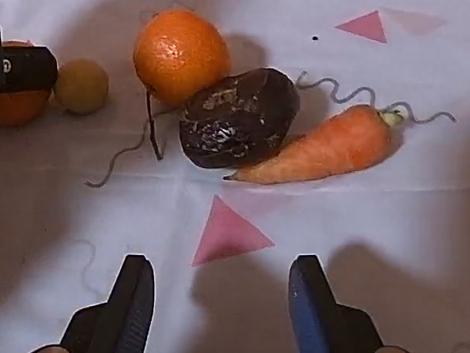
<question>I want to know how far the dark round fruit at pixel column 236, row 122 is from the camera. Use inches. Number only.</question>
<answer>6.2</answer>
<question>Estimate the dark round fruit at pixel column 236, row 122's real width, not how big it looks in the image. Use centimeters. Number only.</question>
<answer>4.3</answer>
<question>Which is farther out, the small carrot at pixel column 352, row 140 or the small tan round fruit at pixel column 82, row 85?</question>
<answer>small tan round fruit</answer>
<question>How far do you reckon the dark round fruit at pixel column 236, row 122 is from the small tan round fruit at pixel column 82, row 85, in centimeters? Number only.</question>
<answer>8.0</answer>
